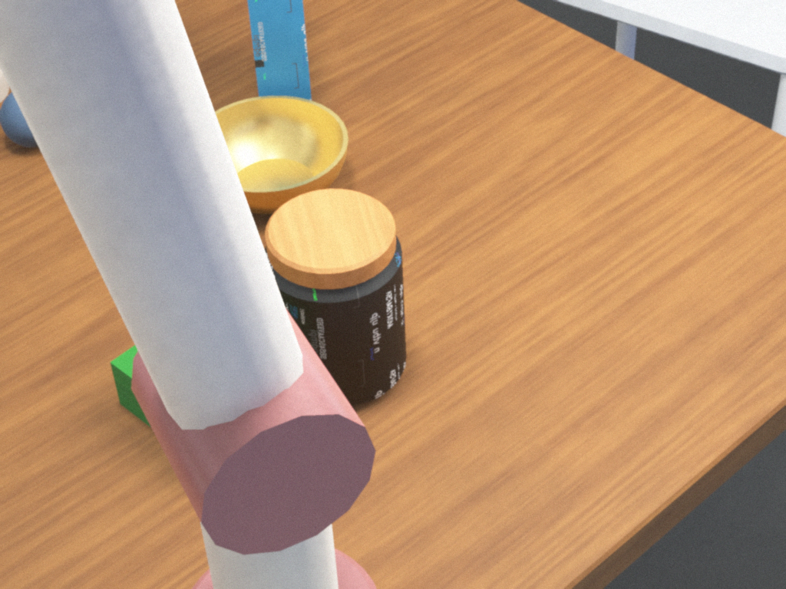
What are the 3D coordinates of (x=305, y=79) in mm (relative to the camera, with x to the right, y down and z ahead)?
(-61, -149, 1004)

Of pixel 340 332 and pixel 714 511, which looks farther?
pixel 714 511

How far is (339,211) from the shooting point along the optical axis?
80.1 cm

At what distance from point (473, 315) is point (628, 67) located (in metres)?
0.291

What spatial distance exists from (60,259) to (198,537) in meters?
0.255

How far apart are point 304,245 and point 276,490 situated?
23.5 centimetres

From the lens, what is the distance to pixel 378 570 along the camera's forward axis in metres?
0.754

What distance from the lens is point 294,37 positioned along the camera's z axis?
0.980 metres

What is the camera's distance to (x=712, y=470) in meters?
0.802

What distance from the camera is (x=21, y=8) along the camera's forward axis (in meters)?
0.414

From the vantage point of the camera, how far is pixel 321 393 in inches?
22.30

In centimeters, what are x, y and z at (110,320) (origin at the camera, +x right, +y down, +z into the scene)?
(-17.5, 1.6, 90.0)

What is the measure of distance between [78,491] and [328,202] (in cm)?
21.0

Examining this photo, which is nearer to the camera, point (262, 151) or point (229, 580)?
point (229, 580)

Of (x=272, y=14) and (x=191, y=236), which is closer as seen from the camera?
(x=191, y=236)

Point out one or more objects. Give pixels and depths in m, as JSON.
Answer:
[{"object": "jar", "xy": [343, 285], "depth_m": 0.773}]

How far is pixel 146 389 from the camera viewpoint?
0.594m

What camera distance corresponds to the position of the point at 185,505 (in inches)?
31.13
